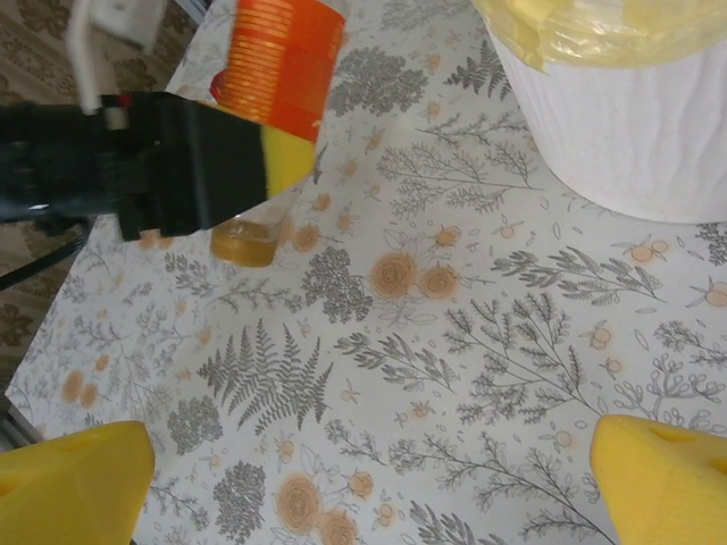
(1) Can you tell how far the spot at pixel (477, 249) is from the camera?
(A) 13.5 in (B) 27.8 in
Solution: A
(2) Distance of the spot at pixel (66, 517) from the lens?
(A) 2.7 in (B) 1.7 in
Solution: A
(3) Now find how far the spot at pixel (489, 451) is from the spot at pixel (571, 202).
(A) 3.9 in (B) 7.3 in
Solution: B
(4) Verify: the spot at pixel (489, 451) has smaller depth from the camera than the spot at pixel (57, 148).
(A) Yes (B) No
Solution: B
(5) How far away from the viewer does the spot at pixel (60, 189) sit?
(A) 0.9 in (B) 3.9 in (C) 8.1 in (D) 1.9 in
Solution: C
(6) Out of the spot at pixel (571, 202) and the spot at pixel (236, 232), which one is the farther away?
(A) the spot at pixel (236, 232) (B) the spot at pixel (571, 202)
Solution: B
